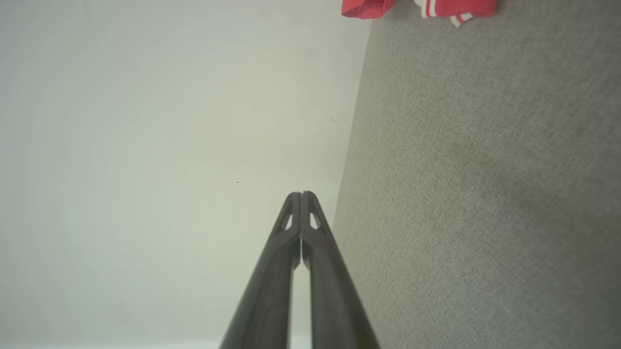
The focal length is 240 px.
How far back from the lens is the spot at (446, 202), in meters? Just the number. 0.186
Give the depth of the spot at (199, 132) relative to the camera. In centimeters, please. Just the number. 54.6
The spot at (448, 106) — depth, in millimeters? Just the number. 189
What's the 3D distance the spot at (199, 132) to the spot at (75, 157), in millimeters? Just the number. 272
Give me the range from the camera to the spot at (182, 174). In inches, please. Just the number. 22.8
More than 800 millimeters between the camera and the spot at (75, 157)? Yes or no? No.
